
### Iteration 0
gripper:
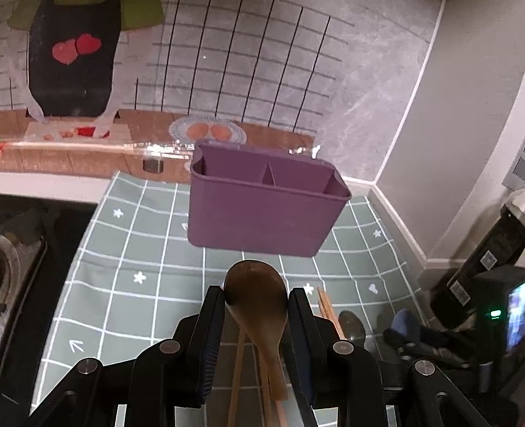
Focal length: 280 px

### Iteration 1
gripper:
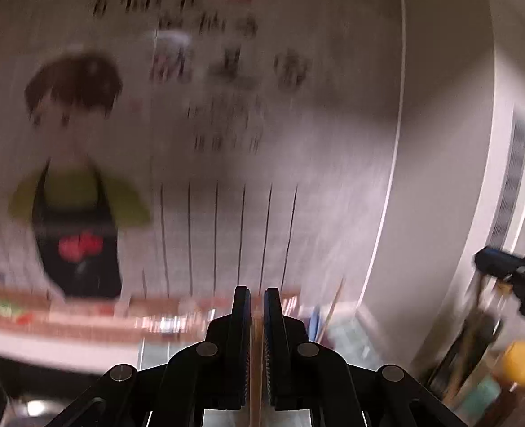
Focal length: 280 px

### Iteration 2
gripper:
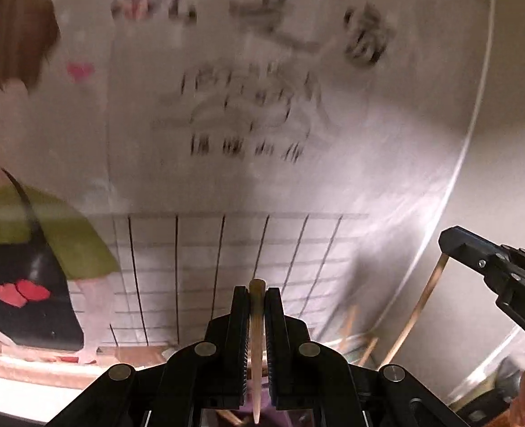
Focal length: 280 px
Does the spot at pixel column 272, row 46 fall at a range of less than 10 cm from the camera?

No

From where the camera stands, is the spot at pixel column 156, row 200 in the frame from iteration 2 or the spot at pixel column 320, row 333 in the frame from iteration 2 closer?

The spot at pixel column 156, row 200 in the frame from iteration 2

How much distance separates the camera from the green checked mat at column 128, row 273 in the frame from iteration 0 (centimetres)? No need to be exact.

28 cm

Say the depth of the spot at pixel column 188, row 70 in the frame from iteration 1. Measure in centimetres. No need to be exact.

33 cm

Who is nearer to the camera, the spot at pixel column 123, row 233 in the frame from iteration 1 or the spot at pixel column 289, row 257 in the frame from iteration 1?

The spot at pixel column 123, row 233 in the frame from iteration 1

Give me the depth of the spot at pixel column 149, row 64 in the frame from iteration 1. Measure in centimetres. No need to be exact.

31 cm

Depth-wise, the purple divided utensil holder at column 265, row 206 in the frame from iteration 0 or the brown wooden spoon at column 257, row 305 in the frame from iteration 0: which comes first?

The brown wooden spoon

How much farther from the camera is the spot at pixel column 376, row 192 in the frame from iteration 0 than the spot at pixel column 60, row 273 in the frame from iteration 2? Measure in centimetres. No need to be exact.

27 cm

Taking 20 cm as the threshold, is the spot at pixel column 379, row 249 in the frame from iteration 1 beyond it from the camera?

Yes

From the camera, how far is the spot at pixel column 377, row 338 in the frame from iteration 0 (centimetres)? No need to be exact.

29 cm

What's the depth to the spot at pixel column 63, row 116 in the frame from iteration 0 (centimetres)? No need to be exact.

33 cm

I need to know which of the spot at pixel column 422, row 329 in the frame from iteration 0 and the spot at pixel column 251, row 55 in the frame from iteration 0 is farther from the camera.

The spot at pixel column 251, row 55 in the frame from iteration 0

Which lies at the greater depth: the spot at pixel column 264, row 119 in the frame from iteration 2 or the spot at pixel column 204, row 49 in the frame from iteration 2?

The spot at pixel column 264, row 119 in the frame from iteration 2

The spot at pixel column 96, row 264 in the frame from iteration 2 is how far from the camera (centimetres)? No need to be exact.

22 cm

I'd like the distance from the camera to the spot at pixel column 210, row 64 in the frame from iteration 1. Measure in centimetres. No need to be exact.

33 cm

